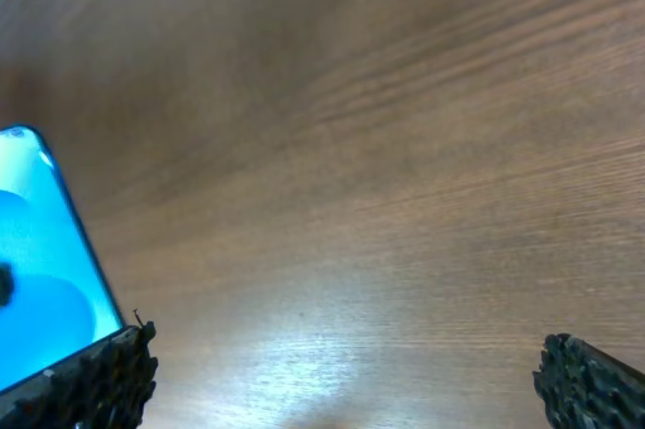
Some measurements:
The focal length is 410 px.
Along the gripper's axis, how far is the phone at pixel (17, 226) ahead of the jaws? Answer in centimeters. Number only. 10.4
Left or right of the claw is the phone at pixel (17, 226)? left
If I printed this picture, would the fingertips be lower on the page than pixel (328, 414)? no
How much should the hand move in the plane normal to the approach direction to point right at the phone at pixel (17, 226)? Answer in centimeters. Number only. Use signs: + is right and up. [-16.6, -2.3]
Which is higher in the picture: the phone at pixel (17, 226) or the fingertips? the phone at pixel (17, 226)
